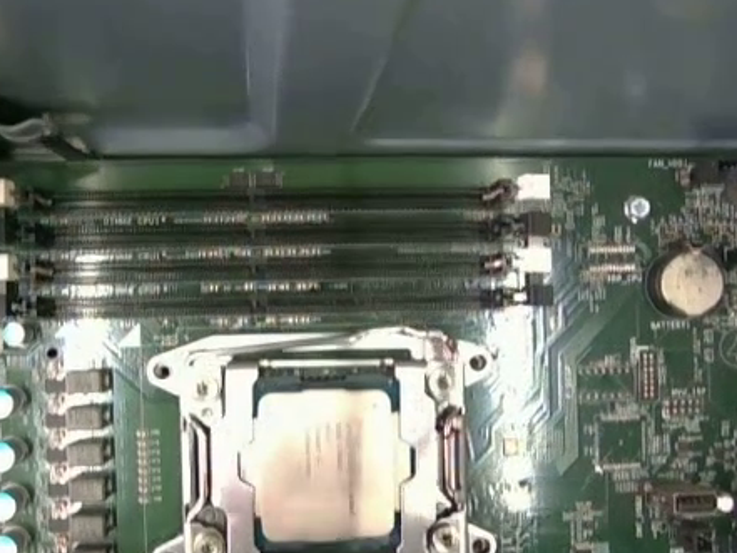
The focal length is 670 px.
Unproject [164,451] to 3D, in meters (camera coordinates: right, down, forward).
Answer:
(-0.060, 0.051, 0.186)

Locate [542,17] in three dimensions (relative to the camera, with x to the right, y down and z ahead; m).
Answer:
(0.031, -0.047, 0.127)

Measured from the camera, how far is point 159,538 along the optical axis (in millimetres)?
183

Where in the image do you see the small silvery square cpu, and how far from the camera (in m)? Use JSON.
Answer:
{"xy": [318, 470], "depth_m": 0.185}

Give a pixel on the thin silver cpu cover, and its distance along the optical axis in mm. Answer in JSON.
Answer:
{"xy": [453, 458], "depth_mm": 193}

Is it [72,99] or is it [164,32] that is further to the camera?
[72,99]

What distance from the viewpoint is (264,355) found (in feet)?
0.626

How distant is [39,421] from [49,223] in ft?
0.189

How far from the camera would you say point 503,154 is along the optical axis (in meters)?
0.209

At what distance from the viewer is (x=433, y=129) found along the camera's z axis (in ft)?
0.620

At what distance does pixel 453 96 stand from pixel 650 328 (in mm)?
102

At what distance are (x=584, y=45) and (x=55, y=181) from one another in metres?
0.142

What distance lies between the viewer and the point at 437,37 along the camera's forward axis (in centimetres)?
13.3

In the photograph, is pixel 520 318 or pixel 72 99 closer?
pixel 72 99

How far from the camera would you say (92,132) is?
0.602 ft

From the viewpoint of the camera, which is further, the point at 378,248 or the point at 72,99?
the point at 378,248

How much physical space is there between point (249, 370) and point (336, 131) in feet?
0.232

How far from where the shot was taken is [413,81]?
0.154 m

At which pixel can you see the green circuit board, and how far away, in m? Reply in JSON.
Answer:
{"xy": [609, 426], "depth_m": 0.209}

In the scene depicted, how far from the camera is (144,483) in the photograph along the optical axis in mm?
184
